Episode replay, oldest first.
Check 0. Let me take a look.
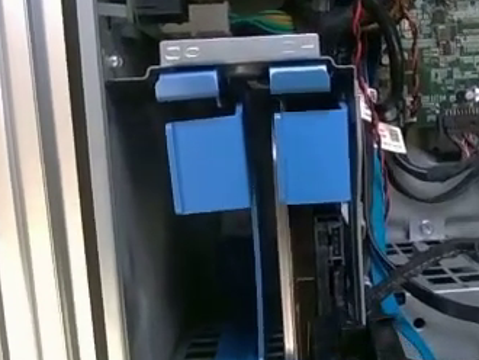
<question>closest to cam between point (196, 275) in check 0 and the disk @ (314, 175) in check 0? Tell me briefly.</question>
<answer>the disk @ (314, 175) in check 0</answer>
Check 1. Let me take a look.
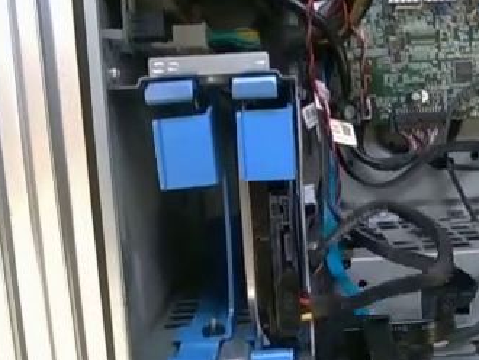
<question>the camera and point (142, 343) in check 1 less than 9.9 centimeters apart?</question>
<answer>nope</answer>
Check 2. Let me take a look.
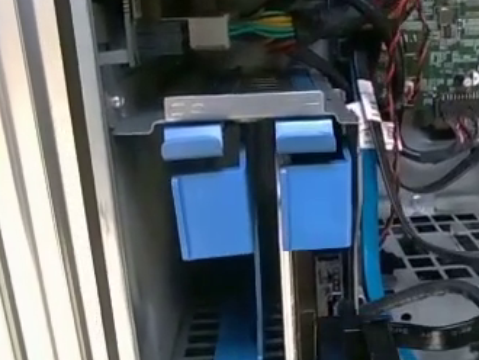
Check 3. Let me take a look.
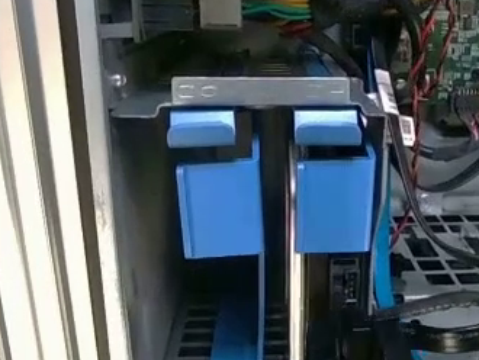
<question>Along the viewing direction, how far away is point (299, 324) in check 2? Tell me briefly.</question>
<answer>Around 18 centimeters.</answer>
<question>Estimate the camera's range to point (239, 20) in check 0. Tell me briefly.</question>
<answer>That's 22 centimeters.</answer>
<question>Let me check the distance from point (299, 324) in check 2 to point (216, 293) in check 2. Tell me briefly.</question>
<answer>It comes to 11 centimeters.</answer>
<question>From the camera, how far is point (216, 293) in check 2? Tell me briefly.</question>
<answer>29 centimeters, roughly.</answer>
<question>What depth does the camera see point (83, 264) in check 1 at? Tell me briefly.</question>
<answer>Maybe 38 centimeters.</answer>
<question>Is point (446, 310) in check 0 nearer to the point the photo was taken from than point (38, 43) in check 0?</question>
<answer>yep</answer>
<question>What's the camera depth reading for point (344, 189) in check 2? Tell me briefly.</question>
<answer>17 centimeters.</answer>
